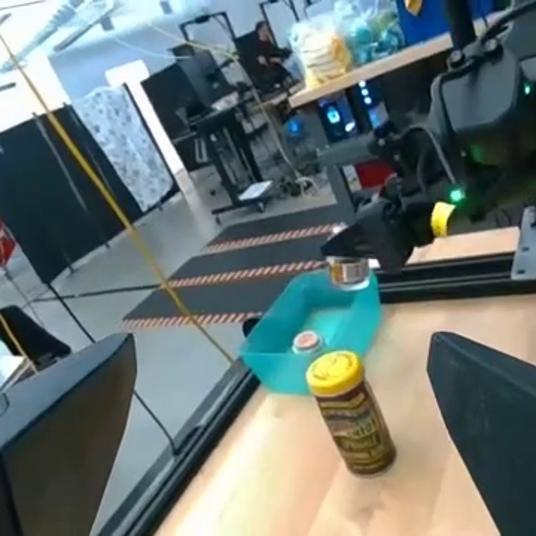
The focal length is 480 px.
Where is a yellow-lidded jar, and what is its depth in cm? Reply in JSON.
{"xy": [340, 387], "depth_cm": 39.6}
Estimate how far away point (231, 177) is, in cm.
472.2
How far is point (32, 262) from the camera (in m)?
5.23
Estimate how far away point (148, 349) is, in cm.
292.0
